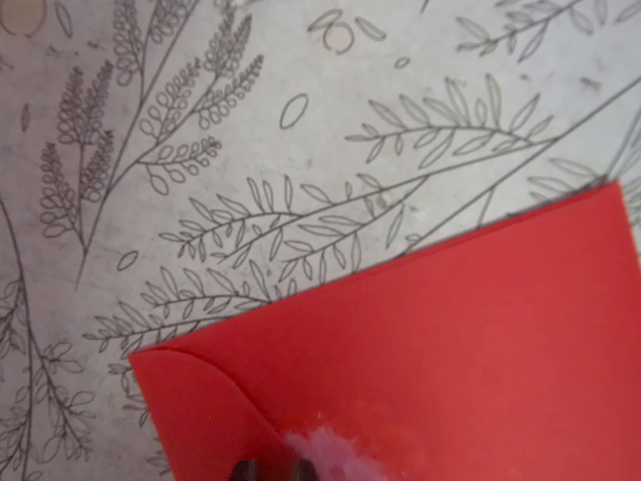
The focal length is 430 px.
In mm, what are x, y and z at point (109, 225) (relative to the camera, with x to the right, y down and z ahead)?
(-45, -3, 88)

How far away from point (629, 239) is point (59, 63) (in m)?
0.121

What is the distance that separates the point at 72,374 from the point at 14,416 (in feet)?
0.055

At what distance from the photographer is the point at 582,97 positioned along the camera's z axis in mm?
89

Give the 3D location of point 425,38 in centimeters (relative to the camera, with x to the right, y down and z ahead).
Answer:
(2.0, -3.8, 8.6)

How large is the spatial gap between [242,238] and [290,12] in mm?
44

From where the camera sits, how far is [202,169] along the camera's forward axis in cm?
8.8

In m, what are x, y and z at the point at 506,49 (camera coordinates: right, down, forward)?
(0.036, -0.035, 0.087)

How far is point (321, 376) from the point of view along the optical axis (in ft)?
0.305

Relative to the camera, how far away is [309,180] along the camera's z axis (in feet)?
0.292

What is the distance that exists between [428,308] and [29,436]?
0.303 feet

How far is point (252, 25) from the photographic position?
8.4 cm

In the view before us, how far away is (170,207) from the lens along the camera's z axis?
88mm

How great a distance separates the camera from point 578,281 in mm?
93

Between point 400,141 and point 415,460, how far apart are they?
64mm

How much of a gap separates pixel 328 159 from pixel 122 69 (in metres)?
0.046

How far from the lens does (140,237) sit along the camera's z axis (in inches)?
3.49

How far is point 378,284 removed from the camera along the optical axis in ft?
0.300
